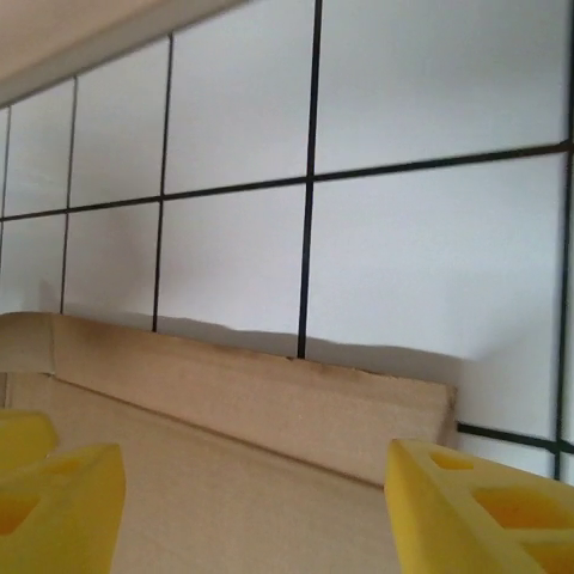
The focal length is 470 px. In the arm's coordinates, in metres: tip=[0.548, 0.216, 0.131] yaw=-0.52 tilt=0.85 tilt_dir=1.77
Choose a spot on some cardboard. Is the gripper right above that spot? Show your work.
Cardboard: pixel (330, 417)
Spot straight below the gripper: (427, 411)
Gap right in the image ≈ -0.041 m
Gap up in the image ≈ -0.004 m
Image right, in the arm's axes = (cos(yaw), sin(yaw)) = (cos(-0.52), sin(-0.52)) = (0.868, -0.497)
Image up, in the arm's axes = (-sin(yaw), cos(yaw)) = (0.497, 0.868)
Move = gap right * image right + gap up * image up = -0.041 * (0.868, -0.497) + (-0.004) * (0.497, 0.868) = (-0.038, 0.017) m
Goal = tip + move = (0.548, 0.216) + (-0.038, 0.017) = (0.510, 0.233) m
Distance to move = sqrt((-0.038)^2 + 0.017^2) = 0.042 m
Lined up (within 0.02 m)? 0.042 >= 0.02, so no
